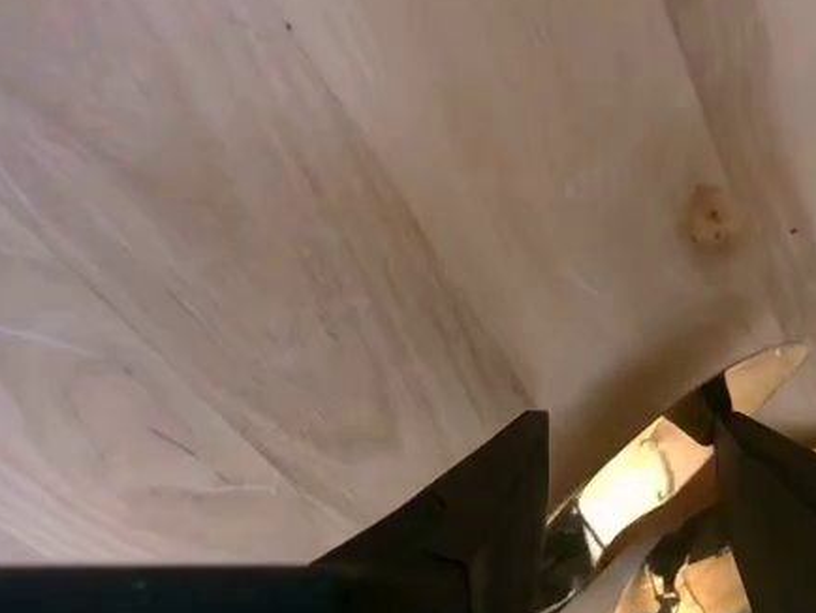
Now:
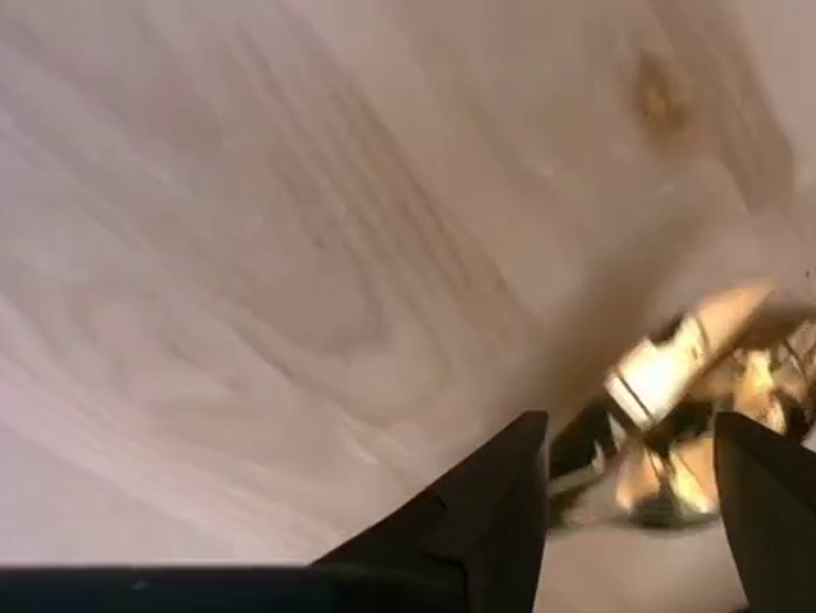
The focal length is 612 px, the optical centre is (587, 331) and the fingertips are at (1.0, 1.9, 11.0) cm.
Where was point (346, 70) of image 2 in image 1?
[386, 165]
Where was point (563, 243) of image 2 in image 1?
[589, 354]
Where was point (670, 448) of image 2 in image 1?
[676, 571]
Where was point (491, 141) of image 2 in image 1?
[529, 249]
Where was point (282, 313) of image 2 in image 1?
[288, 408]
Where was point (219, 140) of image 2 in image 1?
[238, 222]
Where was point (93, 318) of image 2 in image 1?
[80, 402]
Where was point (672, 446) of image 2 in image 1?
[678, 569]
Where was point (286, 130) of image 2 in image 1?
[315, 220]
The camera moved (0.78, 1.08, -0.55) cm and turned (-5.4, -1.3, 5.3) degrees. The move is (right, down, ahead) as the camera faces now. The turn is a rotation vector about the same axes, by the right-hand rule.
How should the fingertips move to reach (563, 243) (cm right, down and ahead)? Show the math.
In image 1: (589, 354)
Lens distortion: small
Without the rotation = (589, 354) rotated by (5.4, 1.3, -5.3) degrees = (602, 295)
Parallax in y = 295 - 243 = 52 px
Pixels from centre = 295 - 331 = -36 px
Depth = (focal length × move down - pixels from centre × move ahead) / parallax = (612 × 1.08 - (-36) × (-0.55)) / 52 = (660.96 - 19.8) / 52 = 641.16 / 52 = 12.3 cm
Right of the camera = (x - centre x) × depth / focal length = (563 - 587) × 12.3 / 612 = -0.5 cm
Down from the camera = (y - centre y) × depth / focal length = (243 - 331) × 12.3 / 612 = -1.8 cm
Offset = (right, down, depth) - fingertips = (-0.5, -1.8, 12.3) - (1.0, 1.9, 11.0) = (-1.5, -3.7, 1.3) cm
If I closed now, would that point be between the fingertips? no
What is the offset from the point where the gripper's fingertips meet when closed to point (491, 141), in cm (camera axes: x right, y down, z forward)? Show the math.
In image 1: (529, 249)
Lens distortion: small
Without the rotation = (529, 249) rotated by (5.4, 1.3, -5.3) degrees = (532, 195)
Parallax in y = 195 - 141 = 54 px
Pixels from centre = 195 - 331 = -136 px
Depth = (focal length × move down - pixels from centre × move ahead) / parallax = (612 × 1.08 - (-136) × (-0.55)) / 54 = (660.96 - 74.8) / 54 = 586.16 / 54 = 10.9 cm
Right of the camera = (x - centre x) × depth / focal length = (491 - 587) × 10.9 / 612 = -1.7 cm
Down from the camera = (y - centre y) × depth / focal length = (141 - 331) × 10.9 / 612 = -3.4 cm
Offset = (right, down, depth) - fingertips = (-1.7, -3.4, 10.9) - (1.0, 1.9, 11.0) = (-2.7, -5.3, -0.1) cm
If I closed now, would that point be between the fingertips? no
